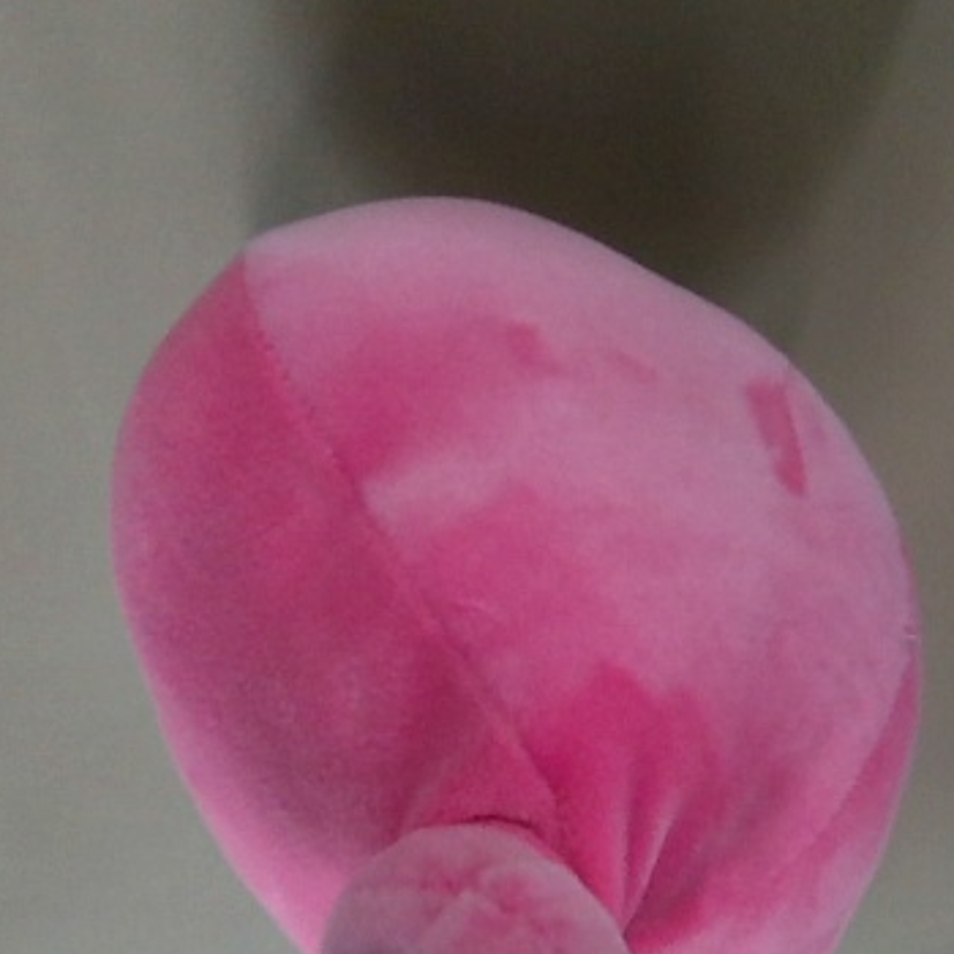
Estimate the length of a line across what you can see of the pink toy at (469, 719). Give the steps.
Real span ≈ 13.8 cm
Edges: (216, 833), (895, 529)
Apparent span = √((895 − 216)² + (833 − 529)²) = 744 px
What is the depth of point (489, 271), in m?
0.204
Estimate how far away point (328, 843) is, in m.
0.173
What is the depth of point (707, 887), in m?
0.167
